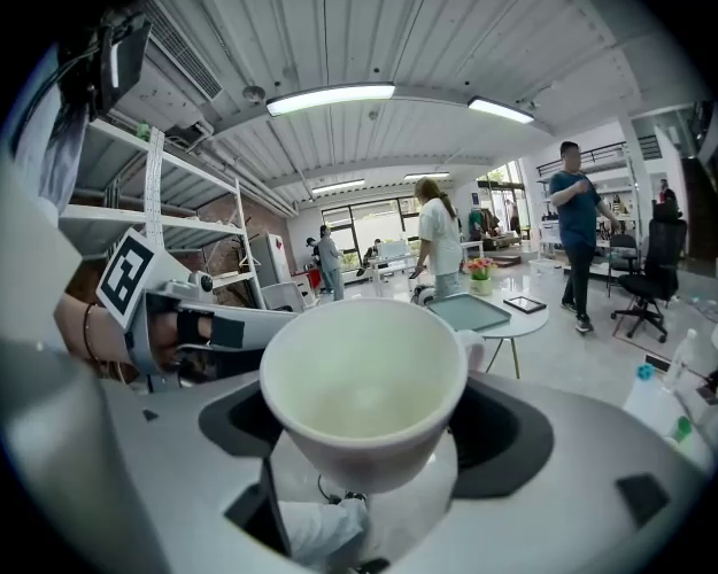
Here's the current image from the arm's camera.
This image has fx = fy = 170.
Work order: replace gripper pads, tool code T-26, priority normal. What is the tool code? The tool code is T-26.
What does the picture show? A fisheye view of a white cup held in a gripper, with people and furniture in a large room behind it.
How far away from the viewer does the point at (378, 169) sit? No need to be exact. Approximately 354 cm.
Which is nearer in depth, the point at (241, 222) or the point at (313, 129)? The point at (241, 222) is nearer the lens.
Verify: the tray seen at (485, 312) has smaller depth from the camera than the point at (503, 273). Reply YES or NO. YES
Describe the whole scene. A gripper holds a white cup up close in a bright, open workspace with a white ceiling and long lights. Behind it are several people, a round white table with flowers and a tray, and a black office chair. Metal shelving stands on the left.
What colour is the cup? White
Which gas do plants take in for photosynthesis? Plants take in carbon dioxide for photosynthesis.
